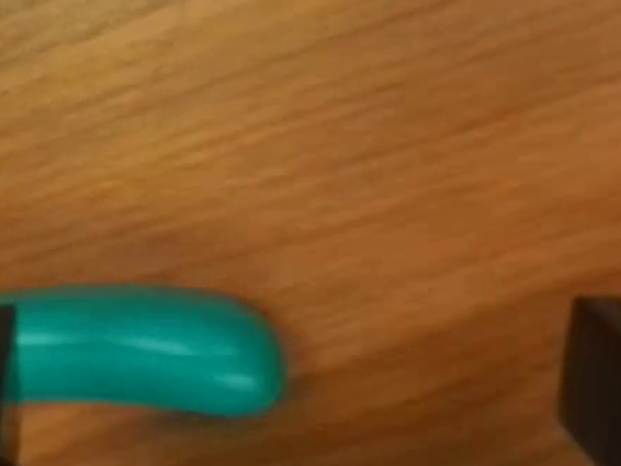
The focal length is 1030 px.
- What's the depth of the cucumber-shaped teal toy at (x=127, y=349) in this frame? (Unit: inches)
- 7.6 inches.
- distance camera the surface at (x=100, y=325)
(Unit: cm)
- 19.3 centimeters.
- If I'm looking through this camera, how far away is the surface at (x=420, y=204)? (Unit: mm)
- 206 millimeters.
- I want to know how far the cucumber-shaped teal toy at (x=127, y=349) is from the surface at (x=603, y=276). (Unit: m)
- 0.090 meters.
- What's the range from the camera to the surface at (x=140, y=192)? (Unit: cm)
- 20.7 centimeters.
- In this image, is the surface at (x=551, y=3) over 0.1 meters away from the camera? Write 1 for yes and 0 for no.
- 1
